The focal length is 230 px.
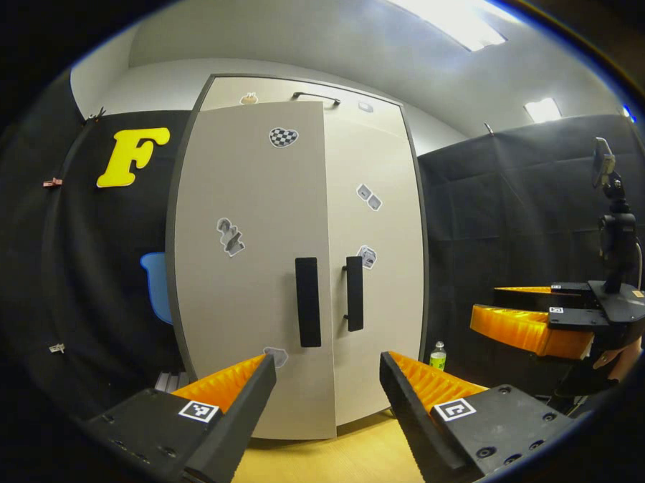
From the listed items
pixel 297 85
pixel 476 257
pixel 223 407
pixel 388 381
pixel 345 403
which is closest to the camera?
pixel 223 407

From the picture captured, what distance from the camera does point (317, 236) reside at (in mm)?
268

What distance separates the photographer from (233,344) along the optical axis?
10.26 inches

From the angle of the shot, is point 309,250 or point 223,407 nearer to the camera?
point 223,407

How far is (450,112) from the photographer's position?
184.4 centimetres

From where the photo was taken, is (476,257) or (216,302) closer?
(216,302)

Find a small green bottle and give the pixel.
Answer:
[438, 356]

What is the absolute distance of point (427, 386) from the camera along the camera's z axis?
0.269 ft

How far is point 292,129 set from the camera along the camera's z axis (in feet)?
0.906

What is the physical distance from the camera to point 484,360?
83.0cm

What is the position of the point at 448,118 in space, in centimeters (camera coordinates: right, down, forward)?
(141.0, -161.4, 196.2)

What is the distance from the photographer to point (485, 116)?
5.500 feet

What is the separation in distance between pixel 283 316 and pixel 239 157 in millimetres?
243

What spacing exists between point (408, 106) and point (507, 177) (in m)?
1.577

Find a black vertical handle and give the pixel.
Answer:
[307, 301]

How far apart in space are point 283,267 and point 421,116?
2.465 metres

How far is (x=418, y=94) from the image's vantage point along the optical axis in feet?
5.518

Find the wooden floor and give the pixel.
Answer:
[364,454]

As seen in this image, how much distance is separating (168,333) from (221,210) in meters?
0.804

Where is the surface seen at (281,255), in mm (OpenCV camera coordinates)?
(-49, 18, 267)

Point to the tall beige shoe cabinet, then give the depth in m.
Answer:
[370,132], 0.495 m
